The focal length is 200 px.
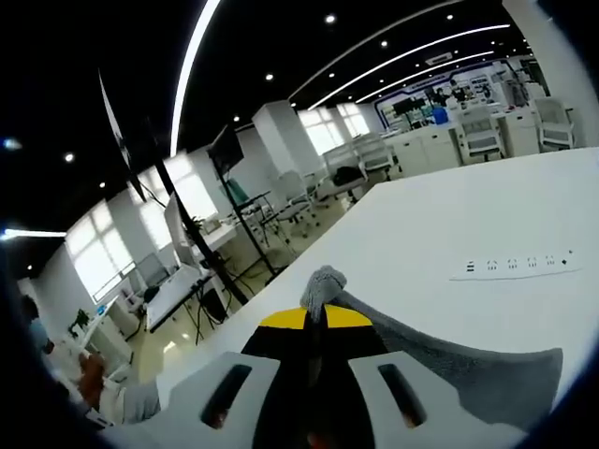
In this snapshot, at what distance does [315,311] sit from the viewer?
4.25 inches

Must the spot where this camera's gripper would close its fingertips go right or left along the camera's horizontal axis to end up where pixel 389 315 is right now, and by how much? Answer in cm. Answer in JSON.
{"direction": "right", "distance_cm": 11.7}

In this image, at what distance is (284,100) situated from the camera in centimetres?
422.5

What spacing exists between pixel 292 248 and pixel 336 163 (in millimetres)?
1411

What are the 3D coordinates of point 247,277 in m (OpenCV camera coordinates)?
(-0.878, 0.841, 2.627)

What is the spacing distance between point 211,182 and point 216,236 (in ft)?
8.75

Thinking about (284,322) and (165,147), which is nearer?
(284,322)

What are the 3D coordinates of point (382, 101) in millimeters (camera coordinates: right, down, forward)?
(2393, -3838, 5384)

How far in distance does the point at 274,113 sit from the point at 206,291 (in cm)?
388.4

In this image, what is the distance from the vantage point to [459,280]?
0.25 m

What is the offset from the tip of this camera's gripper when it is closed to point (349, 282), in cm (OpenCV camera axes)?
(7.5, 8.2, 27.6)

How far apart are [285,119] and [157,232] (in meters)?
3.83

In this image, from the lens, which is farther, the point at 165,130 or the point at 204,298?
the point at 165,130

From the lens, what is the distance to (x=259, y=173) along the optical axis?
187.14 inches

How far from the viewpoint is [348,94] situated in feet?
17.43

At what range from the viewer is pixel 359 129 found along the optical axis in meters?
5.48

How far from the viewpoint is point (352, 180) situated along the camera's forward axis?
248.1cm

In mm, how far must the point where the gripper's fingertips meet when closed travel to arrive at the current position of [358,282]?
286

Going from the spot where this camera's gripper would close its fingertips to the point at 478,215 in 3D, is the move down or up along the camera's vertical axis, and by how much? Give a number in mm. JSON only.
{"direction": "up", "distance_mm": 61}

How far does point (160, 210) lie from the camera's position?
10.999 feet

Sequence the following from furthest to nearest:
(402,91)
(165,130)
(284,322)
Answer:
(402,91), (165,130), (284,322)

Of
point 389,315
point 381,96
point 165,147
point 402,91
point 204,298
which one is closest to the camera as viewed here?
point 389,315

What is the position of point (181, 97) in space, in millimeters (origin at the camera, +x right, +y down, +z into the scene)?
(-1787, -1677, 1940)

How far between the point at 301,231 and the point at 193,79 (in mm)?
3145

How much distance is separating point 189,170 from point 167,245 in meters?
1.76

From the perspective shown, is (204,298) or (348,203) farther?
(348,203)

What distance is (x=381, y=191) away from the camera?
840 millimetres
